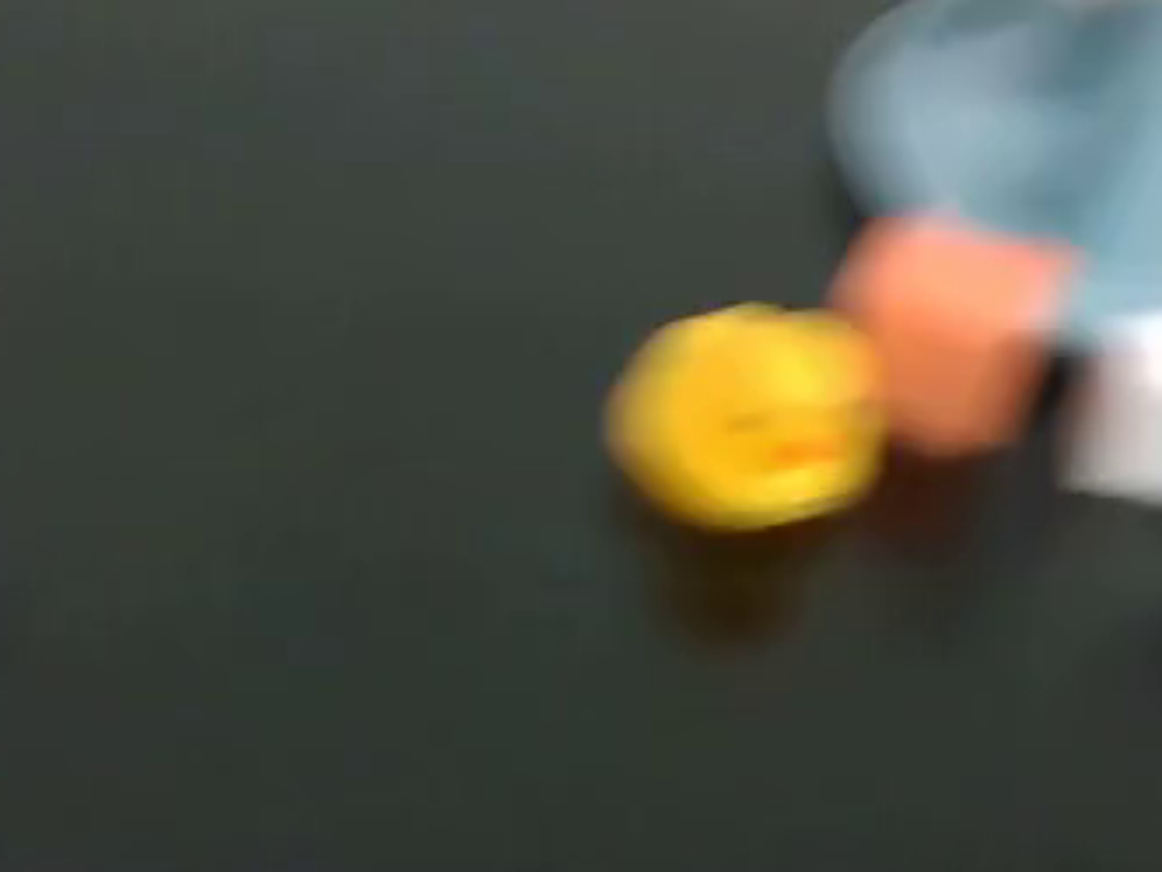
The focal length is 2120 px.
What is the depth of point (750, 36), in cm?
58.5
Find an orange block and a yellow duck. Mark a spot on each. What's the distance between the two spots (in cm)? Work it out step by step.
Orange block: pixel (953, 302), depth ~ 46.9 cm
Yellow duck: pixel (743, 414), depth ~ 44.0 cm
Difference across the image ~ 5.6 cm
Depth difference = 46.9 - 44.0 = 2.9 cm
Straight-line distance = sqrt(difference across the image**2 + depth difference**2) = sqrt(5.6**2 + 2.9**2) = 6.3 cm
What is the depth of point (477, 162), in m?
0.521
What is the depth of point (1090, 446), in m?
0.487
